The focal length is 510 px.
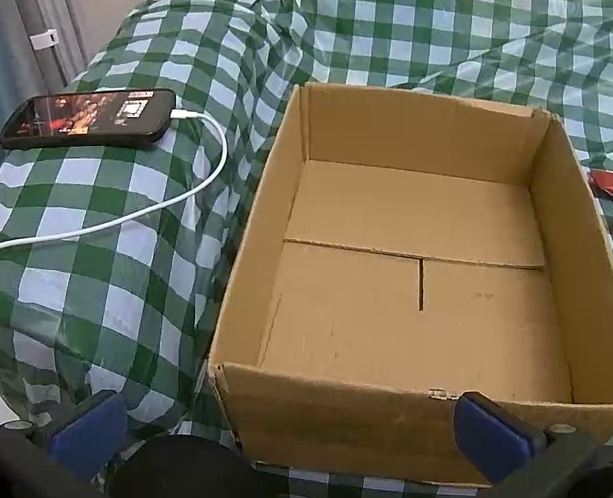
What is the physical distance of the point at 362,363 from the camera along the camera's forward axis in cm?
39.9

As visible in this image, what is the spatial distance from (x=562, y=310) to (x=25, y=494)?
44.2 cm

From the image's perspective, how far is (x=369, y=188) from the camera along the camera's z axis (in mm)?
540

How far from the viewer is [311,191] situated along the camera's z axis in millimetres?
537

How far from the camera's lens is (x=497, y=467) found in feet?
0.35

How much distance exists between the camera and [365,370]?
39.3 cm

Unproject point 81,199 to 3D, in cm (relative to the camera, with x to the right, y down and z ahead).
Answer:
(-16.8, -3.9, 35.1)

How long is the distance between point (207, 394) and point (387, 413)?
0.18 meters

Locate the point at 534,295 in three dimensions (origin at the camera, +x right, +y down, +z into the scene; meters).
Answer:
(0.214, 0.041, 0.437)

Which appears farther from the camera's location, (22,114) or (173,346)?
(22,114)

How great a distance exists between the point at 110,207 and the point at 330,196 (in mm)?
246

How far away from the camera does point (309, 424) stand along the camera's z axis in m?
0.31

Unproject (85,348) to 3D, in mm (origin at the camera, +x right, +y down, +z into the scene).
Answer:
(-141, 62, 294)

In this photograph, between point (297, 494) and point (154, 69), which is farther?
point (154, 69)

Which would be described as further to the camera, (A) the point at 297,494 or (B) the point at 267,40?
(B) the point at 267,40

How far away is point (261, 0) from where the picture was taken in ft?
2.25

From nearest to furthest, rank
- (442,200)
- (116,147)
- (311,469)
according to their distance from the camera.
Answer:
1. (311,469)
2. (116,147)
3. (442,200)

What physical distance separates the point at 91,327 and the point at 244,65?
40.5cm

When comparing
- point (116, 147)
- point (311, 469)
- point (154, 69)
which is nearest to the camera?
point (311, 469)

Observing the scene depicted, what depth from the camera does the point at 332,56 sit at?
74.2cm

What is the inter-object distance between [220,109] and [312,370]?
285 millimetres

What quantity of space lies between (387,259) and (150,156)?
236 millimetres

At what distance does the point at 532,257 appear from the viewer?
46.6cm
